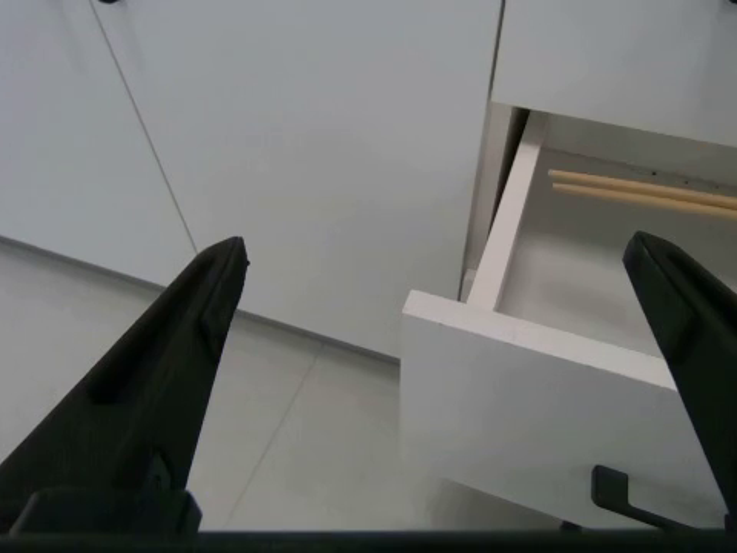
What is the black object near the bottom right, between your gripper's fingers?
It is a black handle on the front of the white drawer.
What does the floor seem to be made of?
Pale tiles
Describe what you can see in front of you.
Between two black gripper fingers, white cabinets stand on a pale tiled floor, with a drawer pulled open at the right holding a pair of thin, light-brown sticks.
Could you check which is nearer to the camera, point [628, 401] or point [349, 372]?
Point [628, 401].
